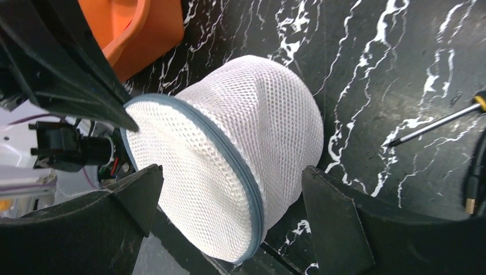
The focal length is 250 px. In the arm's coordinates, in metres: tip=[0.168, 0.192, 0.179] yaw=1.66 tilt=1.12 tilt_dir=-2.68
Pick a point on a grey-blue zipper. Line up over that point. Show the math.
Grey-blue zipper: pixel (203, 122)
Spot straight below the gripper: (245, 169)
Error right in the image: about -0.017 m
Error up in the image: about 0.030 m
Image right, in the arm's axes = (cos(yaw), sin(yaw)) = (cos(1.66), sin(1.66)) = (-0.089, 0.996)
Image up, in the arm's axes = (-sin(yaw), cos(yaw)) = (-0.996, -0.089)
Move = error right * image right + error up * image up = -0.017 * (-0.089, 0.996) + 0.030 * (-0.996, -0.089) = (-0.028, -0.020) m
New position = tip + move = (0.168, 0.192) + (-0.028, -0.020) = (0.140, 0.172) m
Distance to move = sqrt((-0.028)^2 + (-0.020)^2) = 0.034 m
Lined up before moving (within 0.02 m)? 0.034 >= 0.02, so no
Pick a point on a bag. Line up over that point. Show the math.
Bag: pixel (231, 134)
Spot straight below the gripper: (245, 169)
Error right in the image: about -0.006 m
Error up in the image: about 0.023 m
Image right, in the arm's axes = (cos(yaw), sin(yaw)) = (cos(1.66), sin(1.66)) = (-0.089, 0.996)
Image up, in the arm's axes = (-sin(yaw), cos(yaw)) = (-0.996, -0.089)
Move = error right * image right + error up * image up = -0.006 * (-0.089, 0.996) + 0.023 * (-0.996, -0.089) = (-0.022, -0.008) m
New position = tip + move = (0.168, 0.192) + (-0.022, -0.008) = (0.146, 0.184) m
Distance to move = sqrt((-0.022)^2 + (-0.008)^2) = 0.023 m
Lined up before moving (within 0.02 m)? 0.023 >= 0.02, so no
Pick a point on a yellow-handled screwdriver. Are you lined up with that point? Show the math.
Yellow-handled screwdriver: pixel (446, 118)
Spot straight below the gripper: (245, 169)
Error right in the image: about 0.114 m
Error up in the image: about 0.044 m
Image right, in the arm's axes = (cos(yaw), sin(yaw)) = (cos(1.66), sin(1.66)) = (-0.089, 0.996)
Image up, in the arm's axes = (-sin(yaw), cos(yaw)) = (-0.996, -0.089)
Move = error right * image right + error up * image up = 0.114 * (-0.089, 0.996) + 0.044 * (-0.996, -0.089) = (-0.054, 0.110) m
New position = tip + move = (0.168, 0.192) + (-0.054, 0.110) = (0.114, 0.302) m
Distance to move = sqrt((-0.054)^2 + 0.110^2) = 0.123 m
Lined up (within 0.02 m)? 0.123 >= 0.02, so no
